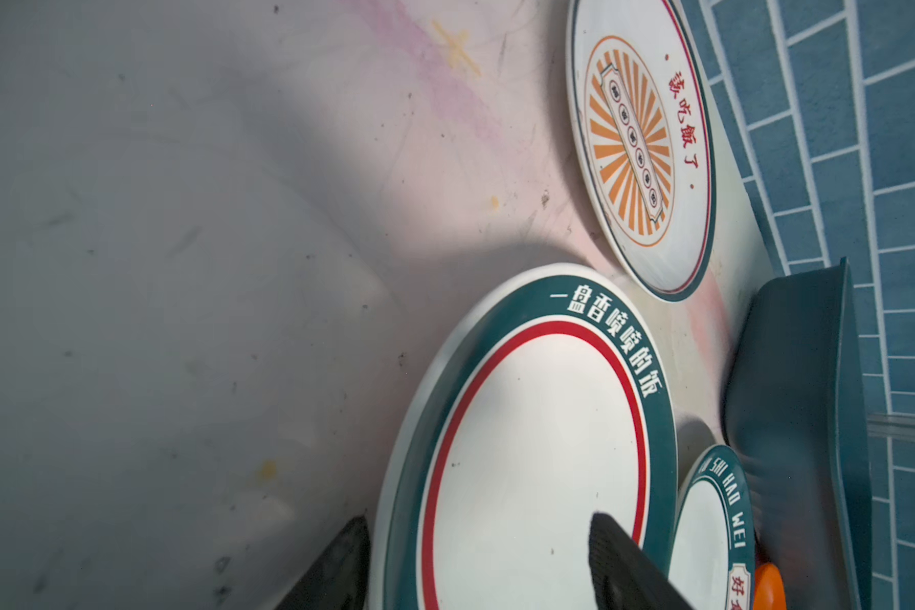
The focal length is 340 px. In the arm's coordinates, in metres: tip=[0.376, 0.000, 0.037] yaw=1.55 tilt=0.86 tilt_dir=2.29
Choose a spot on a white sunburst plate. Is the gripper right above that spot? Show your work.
White sunburst plate: pixel (639, 114)
Going straight down, the gripper lands at: (434, 509)
Error right in the image ~ 0.151 m
Error up in the image ~ 0.187 m
Image right, in the arm's axes = (cos(yaw), sin(yaw)) = (cos(1.55), sin(1.55)) = (0.021, 1.000)
Image up, in the arm's axes = (-sin(yaw), cos(yaw)) = (-1.000, 0.021)
Move = error right * image right + error up * image up = 0.151 * (0.021, 1.000) + 0.187 * (-1.000, 0.021) = (-0.184, 0.155) m
Target = tip + move = (0.376, 0.000) + (-0.184, 0.155) = (0.192, 0.155) m
Distance to move = sqrt((-0.184)**2 + 0.155**2) = 0.241 m
Lined up (within 0.02 m)? 0.241 >= 0.02, so no
